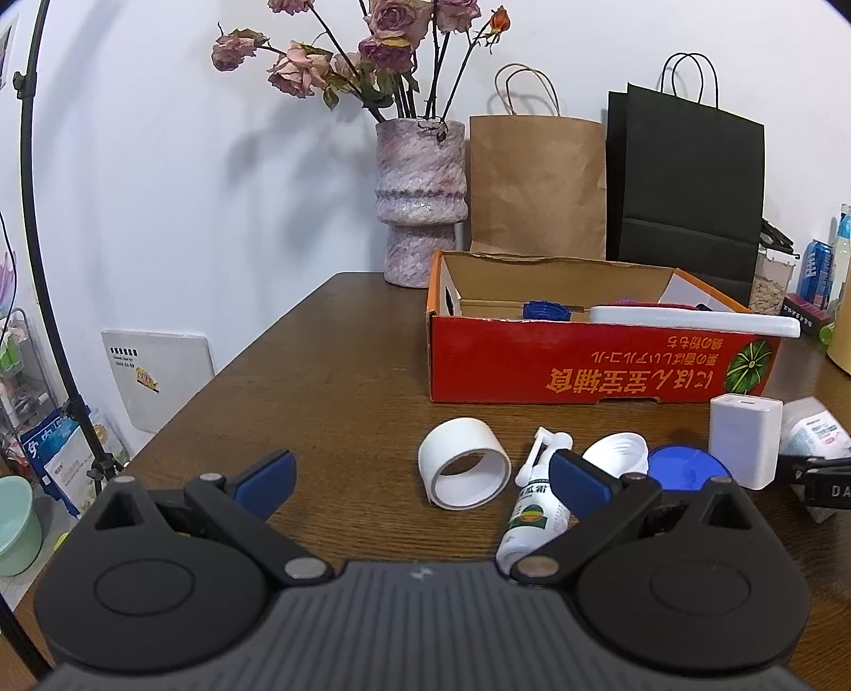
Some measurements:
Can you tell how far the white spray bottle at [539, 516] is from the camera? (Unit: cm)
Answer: Roughly 16.2 cm from the viewpoint.
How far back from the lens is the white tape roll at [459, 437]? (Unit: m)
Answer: Somewhere near 0.193 m.
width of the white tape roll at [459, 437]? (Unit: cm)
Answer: Close to 4.3 cm.
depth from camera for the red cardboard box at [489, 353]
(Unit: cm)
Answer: The depth is 27.5 cm.
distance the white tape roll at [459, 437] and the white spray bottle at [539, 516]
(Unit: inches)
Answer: My estimate is 2.2 in.
